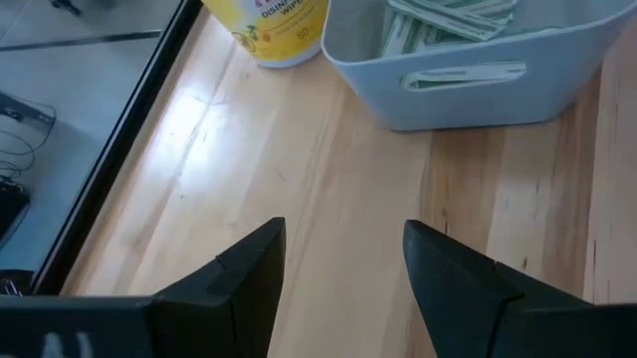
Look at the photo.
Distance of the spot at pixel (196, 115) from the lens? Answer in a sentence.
The z-distance from the camera to the spot at pixel (196, 115) is 33.5 centimetres.

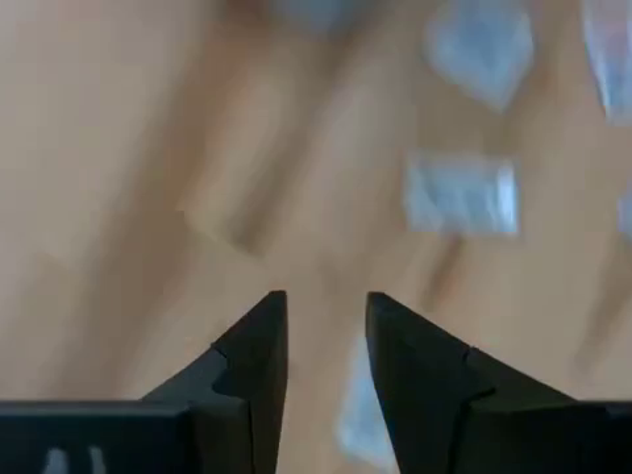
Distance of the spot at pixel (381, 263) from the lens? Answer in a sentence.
The z-distance from the camera to the spot at pixel (381, 263) is 23.5 centimetres.

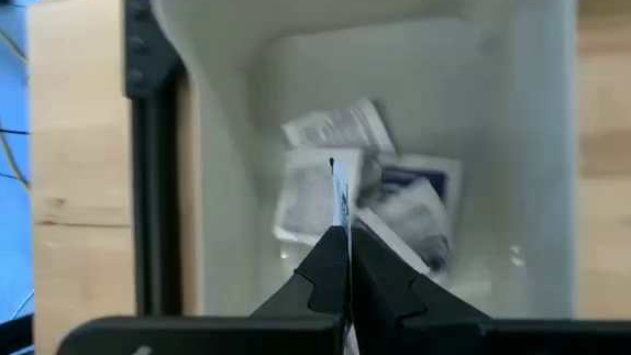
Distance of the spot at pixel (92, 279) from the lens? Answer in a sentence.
The z-distance from the camera to the spot at pixel (92, 279) is 24.8 centimetres.

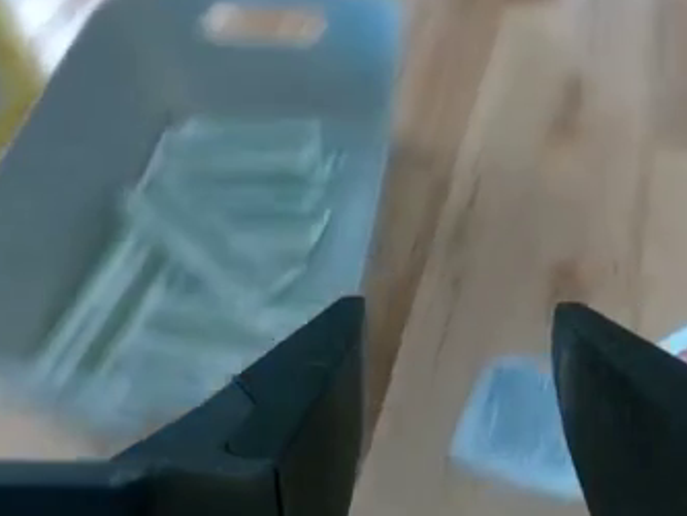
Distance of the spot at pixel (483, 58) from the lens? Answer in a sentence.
The z-distance from the camera to the spot at pixel (483, 58) is 37.5 centimetres.

